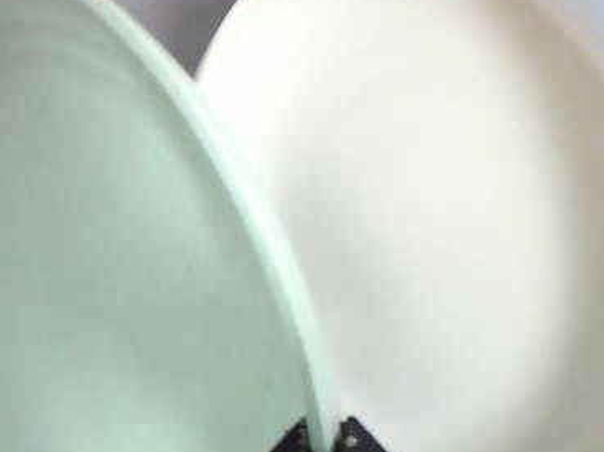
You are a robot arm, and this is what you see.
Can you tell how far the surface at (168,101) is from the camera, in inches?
6.1 inches.
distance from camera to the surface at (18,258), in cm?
19.8 centimeters.
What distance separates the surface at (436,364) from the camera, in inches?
10.2 inches.
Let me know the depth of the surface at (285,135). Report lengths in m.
0.281 meters.
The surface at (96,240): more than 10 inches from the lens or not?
No.
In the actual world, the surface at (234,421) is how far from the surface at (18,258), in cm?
7.6 centimeters.
